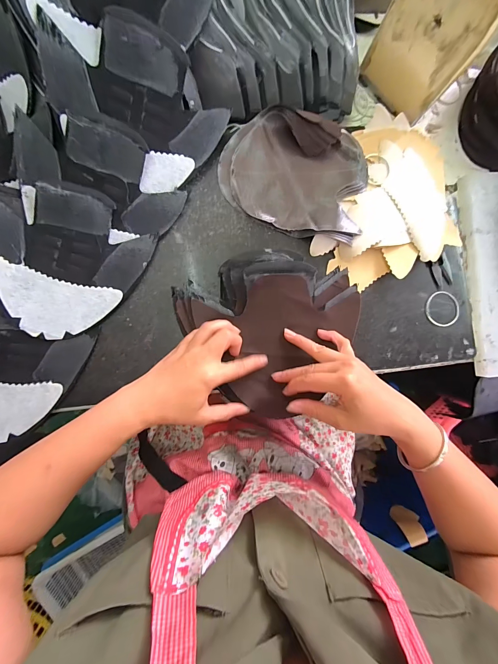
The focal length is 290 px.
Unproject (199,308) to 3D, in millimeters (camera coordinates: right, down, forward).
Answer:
(-61, -29, 360)

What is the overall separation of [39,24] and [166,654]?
21.19 inches

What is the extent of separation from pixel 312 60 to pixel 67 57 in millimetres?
278

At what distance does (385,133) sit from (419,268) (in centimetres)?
19.4

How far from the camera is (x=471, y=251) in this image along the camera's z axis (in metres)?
0.42

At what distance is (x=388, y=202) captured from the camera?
1.298 feet

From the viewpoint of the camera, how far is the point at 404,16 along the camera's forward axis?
341 mm

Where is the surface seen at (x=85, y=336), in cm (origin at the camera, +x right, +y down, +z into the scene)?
(-20.6, 0.5, 36.7)

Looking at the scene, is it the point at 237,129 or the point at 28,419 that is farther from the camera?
the point at 237,129

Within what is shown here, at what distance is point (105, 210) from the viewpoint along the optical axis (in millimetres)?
362

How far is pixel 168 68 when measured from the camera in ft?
1.09

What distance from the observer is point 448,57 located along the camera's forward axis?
341 millimetres

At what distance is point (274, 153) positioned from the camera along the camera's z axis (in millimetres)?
391

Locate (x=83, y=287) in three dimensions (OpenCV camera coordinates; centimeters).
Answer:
(-20.7, -5.5, 36.4)

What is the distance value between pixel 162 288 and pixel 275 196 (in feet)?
0.64

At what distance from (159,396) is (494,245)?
495mm

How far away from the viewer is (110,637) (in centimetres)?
18.1

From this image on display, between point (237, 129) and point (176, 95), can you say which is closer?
point (176, 95)

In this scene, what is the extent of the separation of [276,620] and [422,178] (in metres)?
0.51

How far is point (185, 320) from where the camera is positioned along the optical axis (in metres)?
0.36
